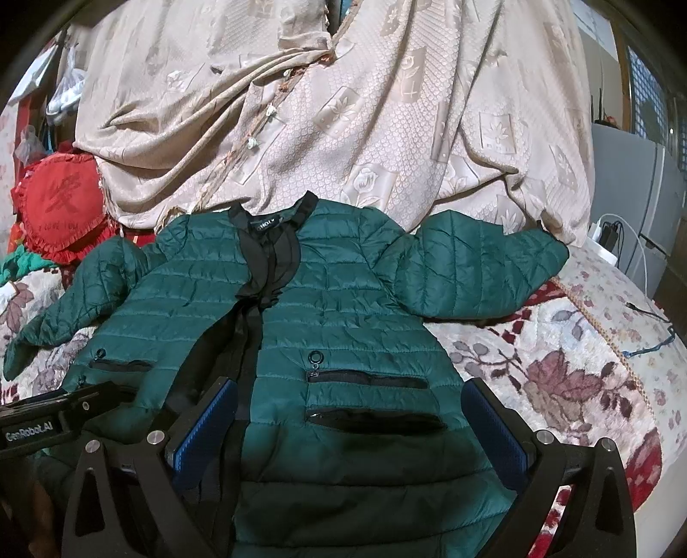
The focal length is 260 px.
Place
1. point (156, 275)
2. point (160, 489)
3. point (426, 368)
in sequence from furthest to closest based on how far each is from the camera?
point (156, 275) > point (426, 368) > point (160, 489)

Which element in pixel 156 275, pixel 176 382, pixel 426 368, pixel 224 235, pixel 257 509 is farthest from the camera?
pixel 224 235

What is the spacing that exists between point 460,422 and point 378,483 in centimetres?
9.6

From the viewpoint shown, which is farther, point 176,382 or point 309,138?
point 309,138

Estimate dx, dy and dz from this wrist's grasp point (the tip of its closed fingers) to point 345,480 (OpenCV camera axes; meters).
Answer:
(-0.001, 0.076, 0.013)

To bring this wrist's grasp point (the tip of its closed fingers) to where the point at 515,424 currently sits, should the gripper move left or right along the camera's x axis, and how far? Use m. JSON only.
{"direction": "right", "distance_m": 0.055}

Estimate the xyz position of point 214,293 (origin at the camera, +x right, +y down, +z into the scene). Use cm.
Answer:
(-18.6, -1.4, 34.2)

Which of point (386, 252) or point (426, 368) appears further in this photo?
point (386, 252)

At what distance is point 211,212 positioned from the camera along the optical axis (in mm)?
450

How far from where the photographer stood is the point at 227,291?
0.351m

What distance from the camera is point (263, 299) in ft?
1.114

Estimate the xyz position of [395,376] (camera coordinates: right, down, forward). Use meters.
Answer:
(0.045, 0.067, 0.237)

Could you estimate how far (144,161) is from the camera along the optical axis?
1.353ft

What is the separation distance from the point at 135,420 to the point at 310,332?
193 mm

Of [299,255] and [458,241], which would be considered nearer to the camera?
[458,241]

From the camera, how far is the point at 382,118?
45.5 centimetres

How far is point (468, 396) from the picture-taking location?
9.8cm

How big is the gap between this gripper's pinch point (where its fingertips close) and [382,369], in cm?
11.8

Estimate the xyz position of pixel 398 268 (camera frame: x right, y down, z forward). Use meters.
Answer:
(0.077, -0.051, 0.380)

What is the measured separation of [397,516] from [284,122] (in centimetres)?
62.6

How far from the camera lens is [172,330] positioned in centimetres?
26.0

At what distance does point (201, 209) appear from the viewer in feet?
1.469

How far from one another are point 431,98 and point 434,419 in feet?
1.789

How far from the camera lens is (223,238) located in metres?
0.428

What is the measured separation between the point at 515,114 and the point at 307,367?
26.70 inches

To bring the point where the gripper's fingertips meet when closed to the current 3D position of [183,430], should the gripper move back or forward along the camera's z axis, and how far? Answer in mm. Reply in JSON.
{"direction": "back", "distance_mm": 64}

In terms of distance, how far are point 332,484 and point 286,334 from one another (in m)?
0.162
